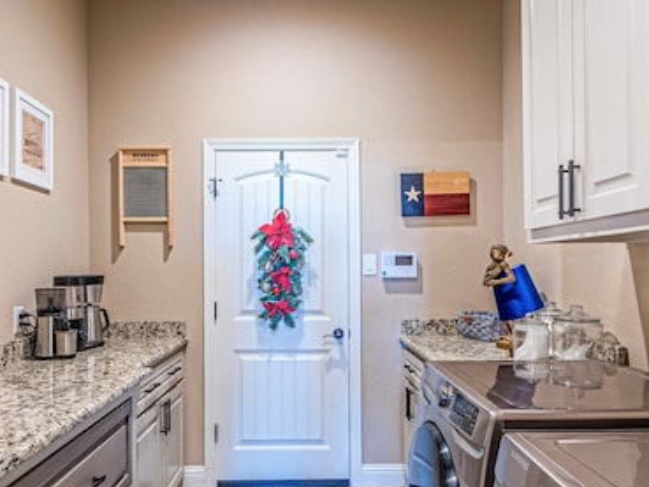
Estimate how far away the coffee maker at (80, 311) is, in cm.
243.6
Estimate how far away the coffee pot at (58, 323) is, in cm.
220.9
